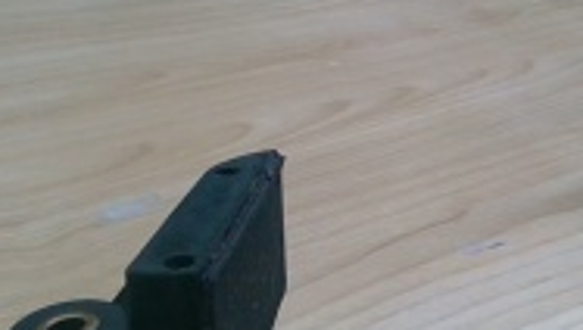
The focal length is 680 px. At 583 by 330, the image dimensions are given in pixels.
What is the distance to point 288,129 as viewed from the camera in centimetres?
29.9

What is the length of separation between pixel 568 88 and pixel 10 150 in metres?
0.259

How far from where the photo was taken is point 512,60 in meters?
0.363

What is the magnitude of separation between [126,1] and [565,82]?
25.9 cm

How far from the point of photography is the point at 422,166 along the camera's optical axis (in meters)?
0.274

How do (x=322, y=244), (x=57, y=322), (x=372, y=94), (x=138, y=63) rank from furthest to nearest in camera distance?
1. (x=138, y=63)
2. (x=372, y=94)
3. (x=322, y=244)
4. (x=57, y=322)

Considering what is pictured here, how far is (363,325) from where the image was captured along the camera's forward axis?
20.3 centimetres

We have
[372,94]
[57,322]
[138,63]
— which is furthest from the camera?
[138,63]

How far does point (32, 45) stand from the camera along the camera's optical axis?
368mm

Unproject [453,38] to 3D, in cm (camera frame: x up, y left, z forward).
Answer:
(7.4, -9.5, 38.6)

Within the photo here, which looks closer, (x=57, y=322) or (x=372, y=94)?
(x=57, y=322)

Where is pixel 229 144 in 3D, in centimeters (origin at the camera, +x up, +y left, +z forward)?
(0.8, 2.4, 28.8)

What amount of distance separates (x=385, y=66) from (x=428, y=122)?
5.9 centimetres

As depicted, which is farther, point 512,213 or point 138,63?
point 138,63

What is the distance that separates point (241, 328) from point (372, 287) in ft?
0.460

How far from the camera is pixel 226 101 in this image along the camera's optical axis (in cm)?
32.0

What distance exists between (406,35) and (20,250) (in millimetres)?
240

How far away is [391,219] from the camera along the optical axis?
246 millimetres

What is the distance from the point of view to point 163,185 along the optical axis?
26.4 centimetres

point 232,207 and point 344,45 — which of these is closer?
point 232,207

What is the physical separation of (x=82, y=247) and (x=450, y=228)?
0.411 feet

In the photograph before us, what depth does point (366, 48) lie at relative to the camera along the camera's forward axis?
37.2 cm

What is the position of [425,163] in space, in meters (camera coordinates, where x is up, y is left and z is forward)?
(0.001, -0.056, 0.277)
